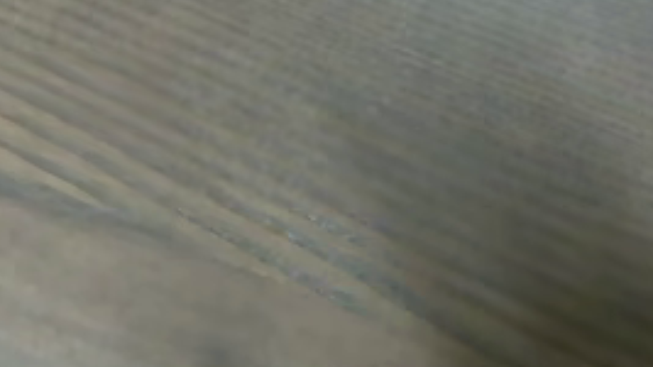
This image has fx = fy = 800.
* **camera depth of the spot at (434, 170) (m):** 0.21
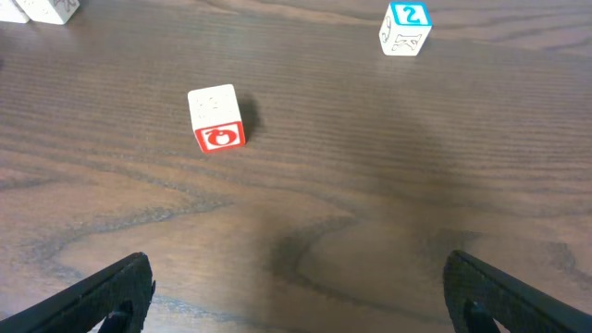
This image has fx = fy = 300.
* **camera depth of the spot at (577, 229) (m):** 0.19
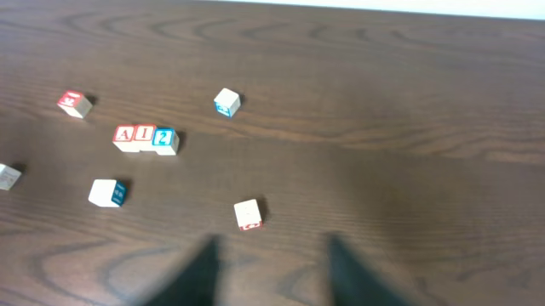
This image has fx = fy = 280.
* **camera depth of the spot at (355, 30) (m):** 0.56
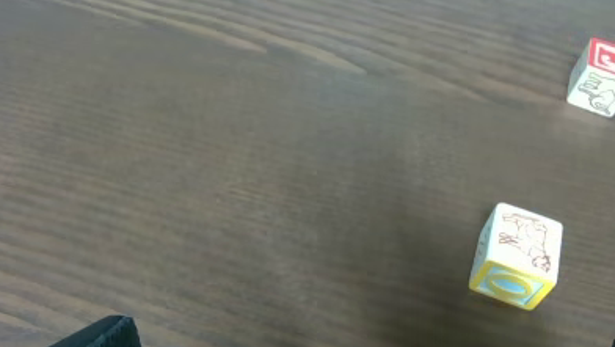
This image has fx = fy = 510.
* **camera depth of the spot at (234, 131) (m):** 0.27
